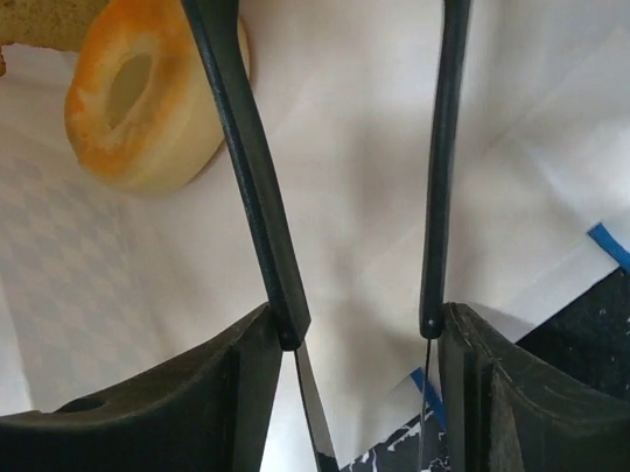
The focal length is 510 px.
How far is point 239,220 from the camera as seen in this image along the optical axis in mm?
231

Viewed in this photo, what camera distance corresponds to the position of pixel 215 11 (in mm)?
124

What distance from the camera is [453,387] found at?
12.7 cm

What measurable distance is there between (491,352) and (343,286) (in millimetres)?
102

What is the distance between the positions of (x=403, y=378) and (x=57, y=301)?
13.1cm

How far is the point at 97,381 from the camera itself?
18.9 cm

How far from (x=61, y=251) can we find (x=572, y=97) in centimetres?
19.9

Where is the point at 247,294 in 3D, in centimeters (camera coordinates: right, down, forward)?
(-2.9, 2.6, 22.9)

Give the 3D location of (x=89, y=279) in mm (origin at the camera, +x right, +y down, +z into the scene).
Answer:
(-92, 18, 223)

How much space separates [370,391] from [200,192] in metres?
0.120

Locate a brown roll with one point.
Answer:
[21,6]

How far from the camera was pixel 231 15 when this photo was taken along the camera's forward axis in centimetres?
12.9

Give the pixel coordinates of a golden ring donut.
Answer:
(138, 89)

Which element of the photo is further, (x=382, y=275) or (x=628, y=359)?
(x=382, y=275)

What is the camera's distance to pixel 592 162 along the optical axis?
0.137m

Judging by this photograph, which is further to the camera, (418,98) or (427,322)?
(418,98)

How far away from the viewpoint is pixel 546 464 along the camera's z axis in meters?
0.056

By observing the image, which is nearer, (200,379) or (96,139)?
(200,379)

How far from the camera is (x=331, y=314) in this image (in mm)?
201
